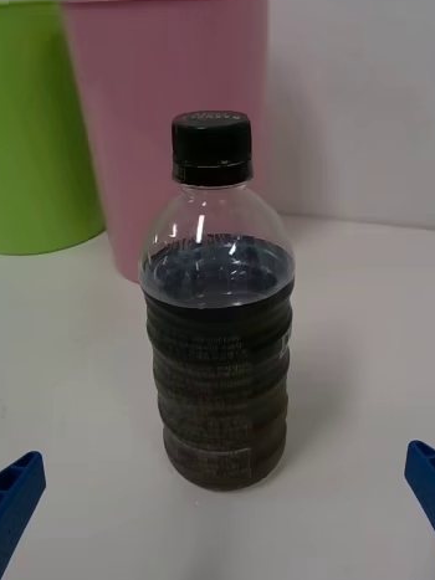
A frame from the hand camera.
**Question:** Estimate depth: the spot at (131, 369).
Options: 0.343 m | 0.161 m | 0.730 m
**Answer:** 0.343 m

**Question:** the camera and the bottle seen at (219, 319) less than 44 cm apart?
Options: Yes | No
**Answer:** Yes

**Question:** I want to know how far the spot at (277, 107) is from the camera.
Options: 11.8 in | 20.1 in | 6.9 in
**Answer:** 20.1 in

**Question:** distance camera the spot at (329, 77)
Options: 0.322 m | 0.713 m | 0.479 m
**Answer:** 0.479 m

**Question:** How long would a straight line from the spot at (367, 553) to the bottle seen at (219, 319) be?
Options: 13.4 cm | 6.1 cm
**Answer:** 13.4 cm

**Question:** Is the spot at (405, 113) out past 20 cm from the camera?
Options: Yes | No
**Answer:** Yes

